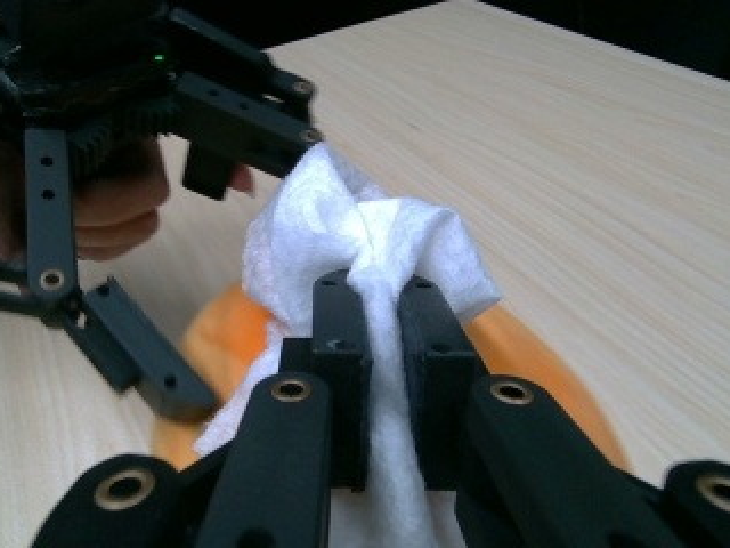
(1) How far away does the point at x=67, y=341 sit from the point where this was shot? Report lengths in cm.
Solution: 23.7
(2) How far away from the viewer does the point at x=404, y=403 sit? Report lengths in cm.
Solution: 8.2
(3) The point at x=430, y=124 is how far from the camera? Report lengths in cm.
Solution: 39.5
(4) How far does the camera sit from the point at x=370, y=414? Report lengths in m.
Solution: 0.081
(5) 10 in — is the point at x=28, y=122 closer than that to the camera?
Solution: yes
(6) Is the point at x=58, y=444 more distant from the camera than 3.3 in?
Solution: yes
